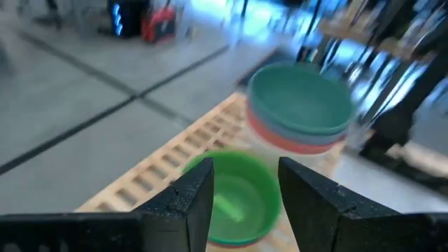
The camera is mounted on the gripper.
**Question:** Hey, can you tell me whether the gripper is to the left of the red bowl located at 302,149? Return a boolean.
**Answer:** True

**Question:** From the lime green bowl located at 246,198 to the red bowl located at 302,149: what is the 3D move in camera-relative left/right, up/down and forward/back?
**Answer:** Right by 7.5 centimetres, up by 6.0 centimetres, forward by 1.6 centimetres.

